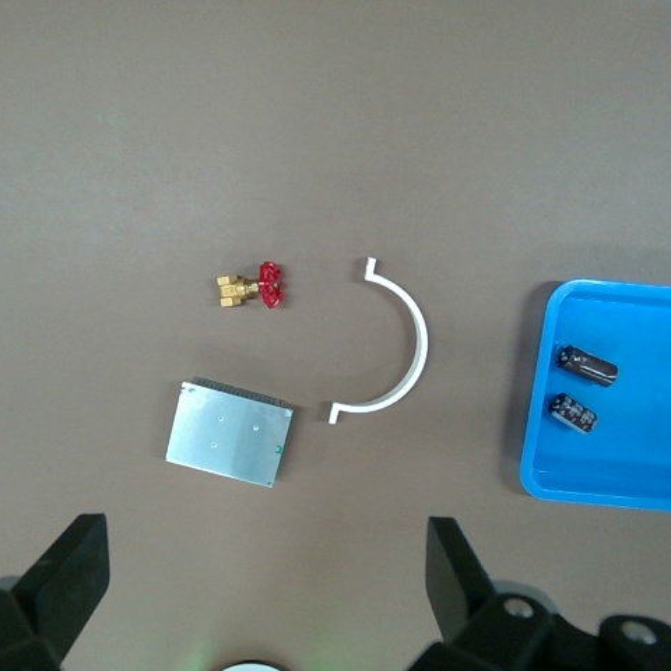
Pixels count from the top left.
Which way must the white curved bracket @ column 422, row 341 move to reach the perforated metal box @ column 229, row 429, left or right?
left
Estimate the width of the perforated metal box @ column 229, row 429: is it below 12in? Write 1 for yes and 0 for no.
1
